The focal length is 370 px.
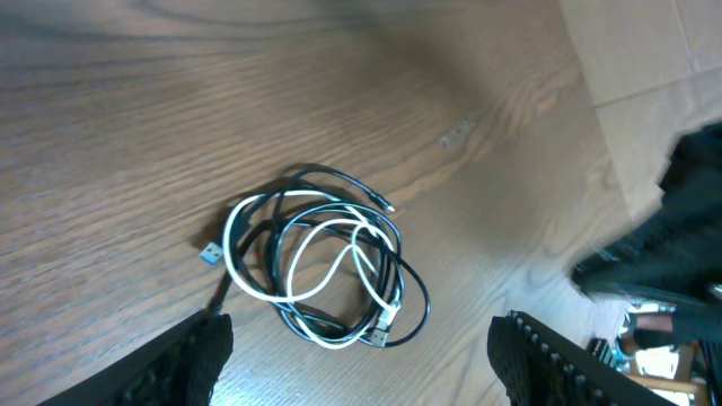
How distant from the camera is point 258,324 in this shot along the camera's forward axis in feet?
0.904

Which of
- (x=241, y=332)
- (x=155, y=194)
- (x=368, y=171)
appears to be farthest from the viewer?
(x=368, y=171)

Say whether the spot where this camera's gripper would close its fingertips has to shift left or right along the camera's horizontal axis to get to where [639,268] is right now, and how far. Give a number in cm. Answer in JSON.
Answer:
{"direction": "right", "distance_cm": 12.6}

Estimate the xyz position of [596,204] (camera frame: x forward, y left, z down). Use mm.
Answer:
(721, -461, 2)

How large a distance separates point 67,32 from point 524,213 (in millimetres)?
539

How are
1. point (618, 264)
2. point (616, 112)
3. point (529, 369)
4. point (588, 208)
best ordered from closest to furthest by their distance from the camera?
point (529, 369)
point (618, 264)
point (588, 208)
point (616, 112)

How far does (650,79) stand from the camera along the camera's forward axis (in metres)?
0.705

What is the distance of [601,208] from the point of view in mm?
734

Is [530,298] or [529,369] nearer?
[529,369]

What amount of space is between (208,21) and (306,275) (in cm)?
21.7

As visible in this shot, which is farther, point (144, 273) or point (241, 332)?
point (241, 332)

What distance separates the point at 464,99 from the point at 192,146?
355 millimetres

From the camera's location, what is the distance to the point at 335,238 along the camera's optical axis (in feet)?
1.080

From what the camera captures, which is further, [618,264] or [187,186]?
[187,186]

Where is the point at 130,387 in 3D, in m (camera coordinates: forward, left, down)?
(0.060, 0.039, 0.030)

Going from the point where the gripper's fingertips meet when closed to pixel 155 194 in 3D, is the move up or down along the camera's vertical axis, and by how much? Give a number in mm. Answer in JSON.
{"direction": "up", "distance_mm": 40}

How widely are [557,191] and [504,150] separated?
0.164 metres

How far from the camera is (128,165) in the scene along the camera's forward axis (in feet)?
0.779

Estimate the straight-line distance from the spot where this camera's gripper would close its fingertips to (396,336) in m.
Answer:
0.281

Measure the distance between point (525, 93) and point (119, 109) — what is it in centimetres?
57.1

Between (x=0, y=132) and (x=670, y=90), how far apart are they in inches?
37.11

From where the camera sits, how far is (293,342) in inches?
11.44

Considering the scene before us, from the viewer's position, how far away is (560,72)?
2.305 feet

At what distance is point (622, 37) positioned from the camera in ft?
2.313

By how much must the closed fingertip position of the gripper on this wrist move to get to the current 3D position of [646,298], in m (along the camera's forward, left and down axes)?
(0.084, -0.141, 0.013)

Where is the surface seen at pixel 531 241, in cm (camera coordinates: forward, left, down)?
(54.4, -25.0, 5.7)

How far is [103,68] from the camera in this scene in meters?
0.236
